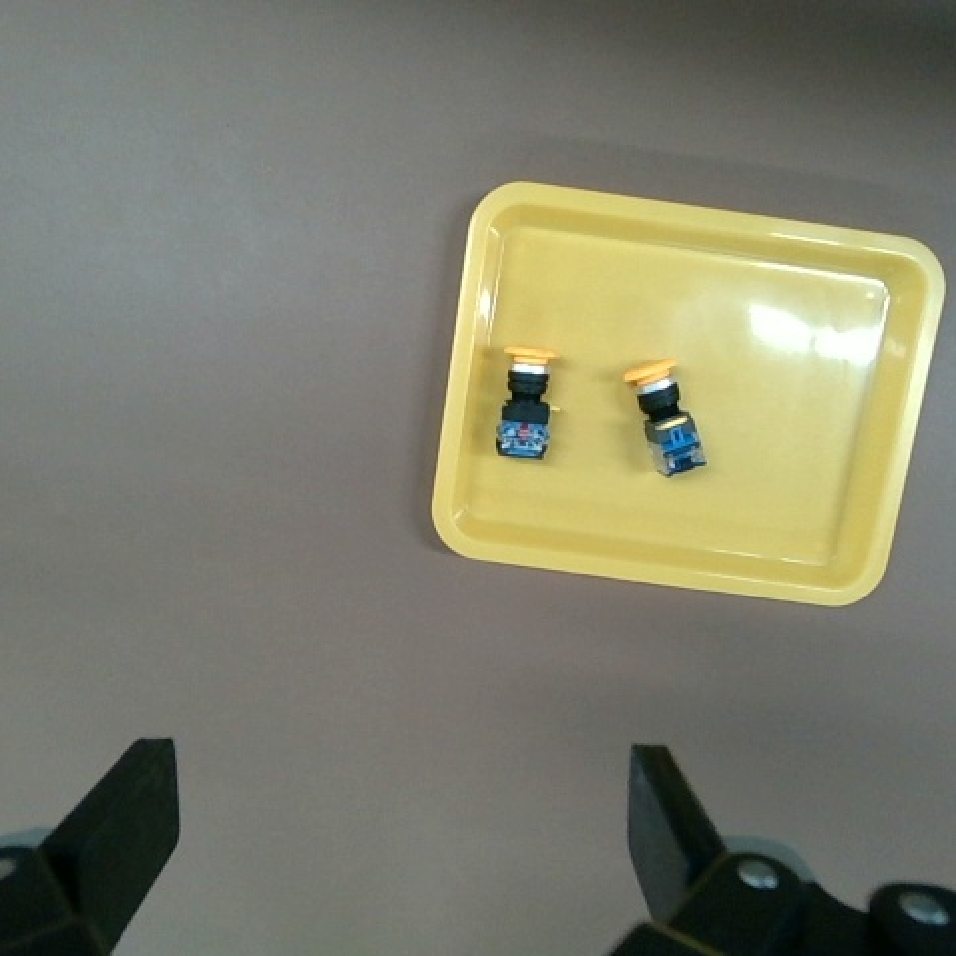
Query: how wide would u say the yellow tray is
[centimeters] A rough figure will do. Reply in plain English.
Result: The real-world width of the yellow tray is close to 33 cm.
